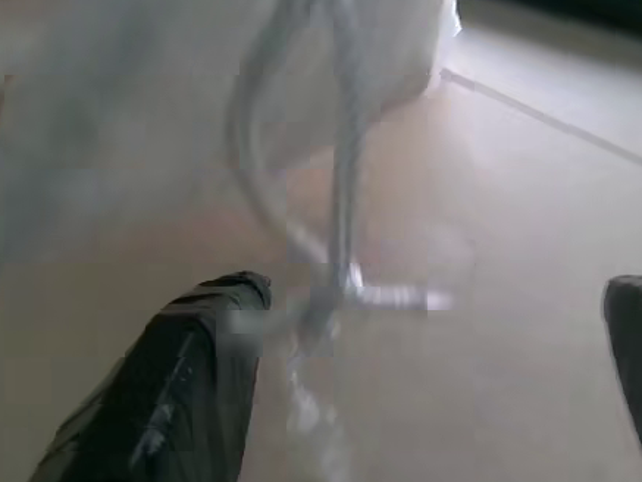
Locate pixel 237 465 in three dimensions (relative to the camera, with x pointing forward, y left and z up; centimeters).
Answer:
(8.1, 1.1, -3.1)

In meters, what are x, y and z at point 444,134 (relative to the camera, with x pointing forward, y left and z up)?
(0.247, -0.054, 0.046)

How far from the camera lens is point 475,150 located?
9.49 inches

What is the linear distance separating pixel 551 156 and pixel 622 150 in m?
0.037

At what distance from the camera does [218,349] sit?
75 mm

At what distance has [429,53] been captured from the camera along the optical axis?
24.6cm

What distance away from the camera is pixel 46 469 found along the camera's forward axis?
2.37 inches

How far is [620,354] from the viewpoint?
9.2 cm

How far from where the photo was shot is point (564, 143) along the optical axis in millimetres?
249

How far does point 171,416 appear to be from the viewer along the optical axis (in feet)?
0.208

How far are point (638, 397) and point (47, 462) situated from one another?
0.080 m

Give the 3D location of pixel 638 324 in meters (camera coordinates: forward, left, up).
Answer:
(0.086, -0.049, -0.013)

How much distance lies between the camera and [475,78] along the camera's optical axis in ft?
0.914

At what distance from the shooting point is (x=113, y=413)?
6.3 centimetres
